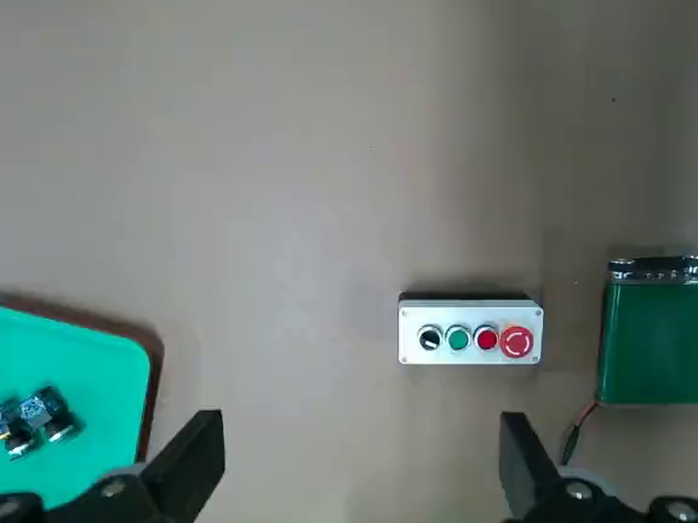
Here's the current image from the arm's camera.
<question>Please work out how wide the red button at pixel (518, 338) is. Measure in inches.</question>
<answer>1.4 in.</answer>
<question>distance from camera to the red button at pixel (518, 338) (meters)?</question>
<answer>0.541 m.</answer>
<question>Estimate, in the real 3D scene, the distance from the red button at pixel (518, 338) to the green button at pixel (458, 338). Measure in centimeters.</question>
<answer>6.8 cm.</answer>
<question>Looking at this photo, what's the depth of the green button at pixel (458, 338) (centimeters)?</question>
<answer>54.9 cm.</answer>
